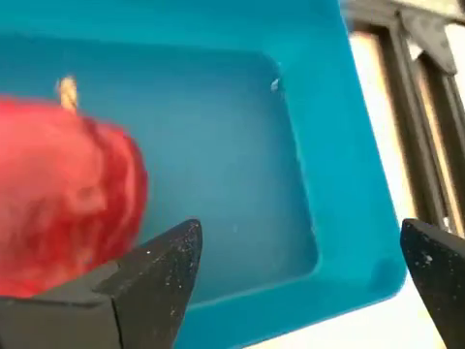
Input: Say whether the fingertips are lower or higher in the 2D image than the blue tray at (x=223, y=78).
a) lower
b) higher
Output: a
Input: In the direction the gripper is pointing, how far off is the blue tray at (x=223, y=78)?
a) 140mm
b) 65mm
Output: a
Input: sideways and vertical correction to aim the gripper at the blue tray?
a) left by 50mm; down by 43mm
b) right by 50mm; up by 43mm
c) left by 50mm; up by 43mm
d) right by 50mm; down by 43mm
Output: c
